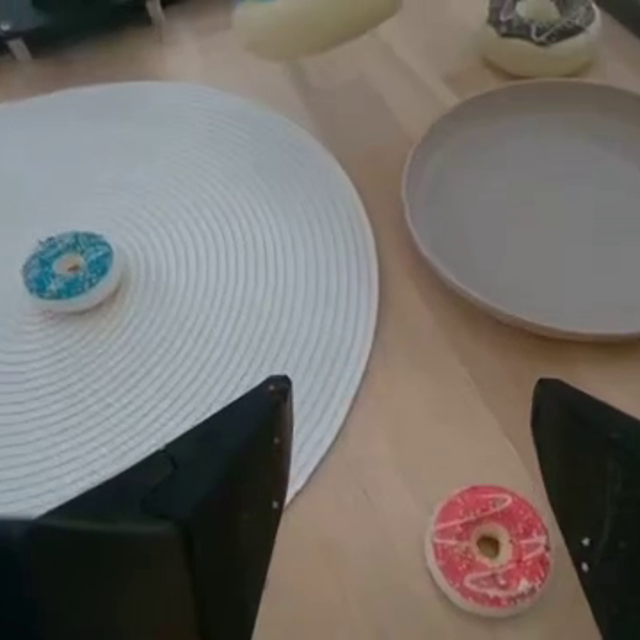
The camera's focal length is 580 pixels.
Prompt: Does the small red-pink donut at pixel 491,546 appear on the left or right relative to the tool tip? Reply in plain English.
Response: Pretty sure it's right.

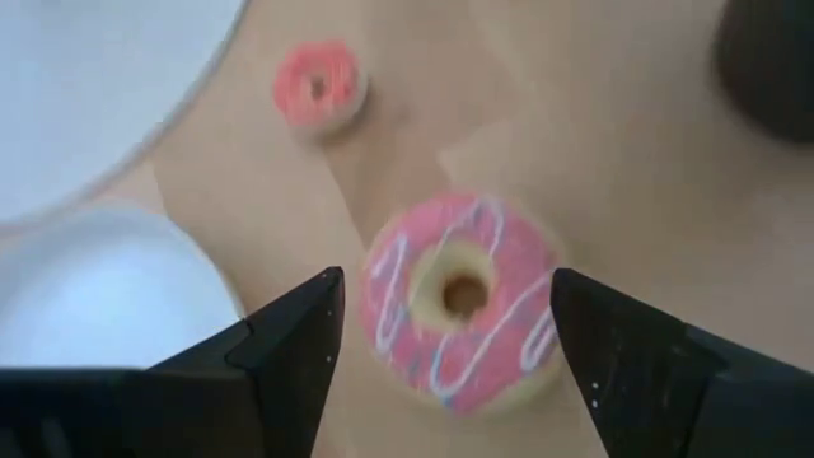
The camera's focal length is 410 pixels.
Prompt: Does the pink donut at pixel 461,302 appear on the left or right relative to the tool tip? Reply in plain English.
Response: Pretty sure it's right.

